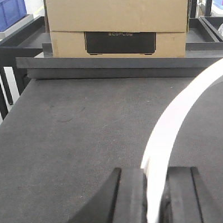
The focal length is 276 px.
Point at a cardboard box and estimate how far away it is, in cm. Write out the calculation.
Position in the image: (116, 9)
Opposite edges: (48, 23), (187, 23)
Size in pixels = 187 − 48 = 139 px
Actual size ≈ 46.5 cm
Distance from the camera = focal length × actual size ÷ size in pixels = 276 × 46.5 ÷ 139 = 92.3 cm
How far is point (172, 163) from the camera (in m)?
0.590
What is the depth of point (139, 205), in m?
0.083
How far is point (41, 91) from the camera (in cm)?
88.5
